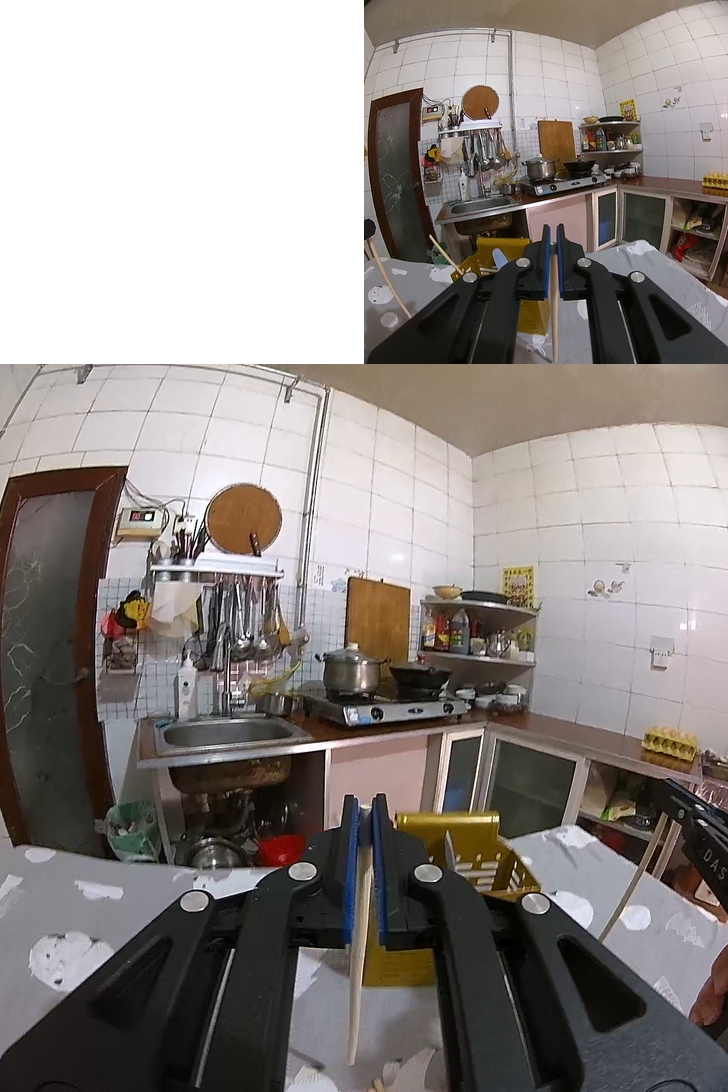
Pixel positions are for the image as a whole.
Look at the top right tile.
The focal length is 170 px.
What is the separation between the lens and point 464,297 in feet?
0.157

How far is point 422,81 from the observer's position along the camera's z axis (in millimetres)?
1149

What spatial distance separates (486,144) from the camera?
1454mm

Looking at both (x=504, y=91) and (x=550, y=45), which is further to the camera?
(x=550, y=45)

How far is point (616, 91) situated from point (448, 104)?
201.3 centimetres

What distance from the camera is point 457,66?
1.284 meters

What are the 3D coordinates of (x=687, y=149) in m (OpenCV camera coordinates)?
(1.400, -0.335, 1.268)

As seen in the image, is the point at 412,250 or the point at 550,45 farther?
the point at 550,45

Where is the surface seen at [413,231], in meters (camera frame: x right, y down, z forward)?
(-1.303, 0.476, 1.272)

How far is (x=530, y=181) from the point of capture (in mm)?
1442

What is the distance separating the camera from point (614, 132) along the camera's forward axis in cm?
192.7

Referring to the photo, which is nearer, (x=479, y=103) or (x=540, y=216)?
(x=540, y=216)

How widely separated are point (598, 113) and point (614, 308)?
239.1 cm

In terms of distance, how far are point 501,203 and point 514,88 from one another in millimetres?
1172

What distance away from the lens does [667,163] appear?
4.965ft

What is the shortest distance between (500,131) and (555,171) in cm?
64.4

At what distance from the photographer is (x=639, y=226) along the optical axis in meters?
1.358
